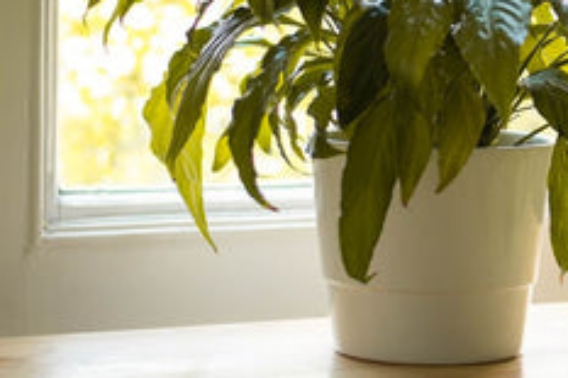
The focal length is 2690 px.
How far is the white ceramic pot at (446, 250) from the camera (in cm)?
183.6
